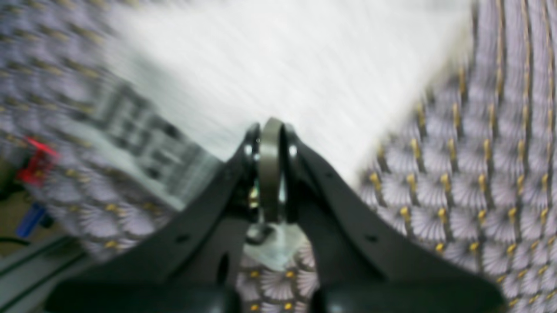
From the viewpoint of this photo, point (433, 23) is 0.171 meters away.
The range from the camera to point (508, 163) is 0.180 meters.
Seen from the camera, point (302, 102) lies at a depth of 0.177 meters.
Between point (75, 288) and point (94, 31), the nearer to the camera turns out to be point (75, 288).
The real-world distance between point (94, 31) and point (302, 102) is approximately 0.163 meters.
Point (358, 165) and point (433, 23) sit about 0.116 meters from each other.
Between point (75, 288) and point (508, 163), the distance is 0.253 meters.
